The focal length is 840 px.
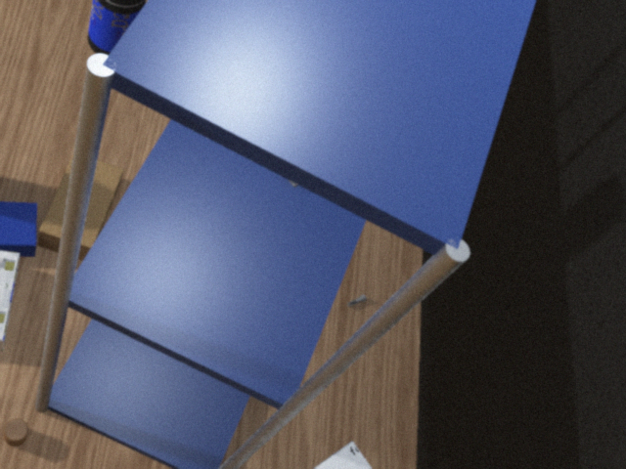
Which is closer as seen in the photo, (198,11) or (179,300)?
(198,11)

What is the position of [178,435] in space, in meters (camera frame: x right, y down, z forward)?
(-0.120, 0.180, 0.755)

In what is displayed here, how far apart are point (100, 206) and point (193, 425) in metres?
0.226

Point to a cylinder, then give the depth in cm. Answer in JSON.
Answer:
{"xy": [16, 432], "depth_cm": 70.3}

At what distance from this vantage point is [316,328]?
58.1 centimetres

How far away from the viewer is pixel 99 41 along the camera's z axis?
35.65 inches

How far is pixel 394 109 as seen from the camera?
37.7cm

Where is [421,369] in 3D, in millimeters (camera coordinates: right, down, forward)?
(198, 248, 1548)

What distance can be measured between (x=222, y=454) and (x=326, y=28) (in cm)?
48.2

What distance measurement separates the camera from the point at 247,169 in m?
0.623

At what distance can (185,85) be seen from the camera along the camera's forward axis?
0.346 metres

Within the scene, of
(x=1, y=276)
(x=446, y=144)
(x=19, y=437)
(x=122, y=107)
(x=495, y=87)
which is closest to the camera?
(x=446, y=144)

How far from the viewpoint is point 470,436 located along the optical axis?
4.268 ft

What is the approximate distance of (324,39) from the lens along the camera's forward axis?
1.255ft

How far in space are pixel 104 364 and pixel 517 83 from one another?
0.945m

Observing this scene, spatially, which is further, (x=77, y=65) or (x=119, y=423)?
(x=77, y=65)

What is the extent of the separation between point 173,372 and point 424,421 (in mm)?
798

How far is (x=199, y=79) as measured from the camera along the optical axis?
349mm
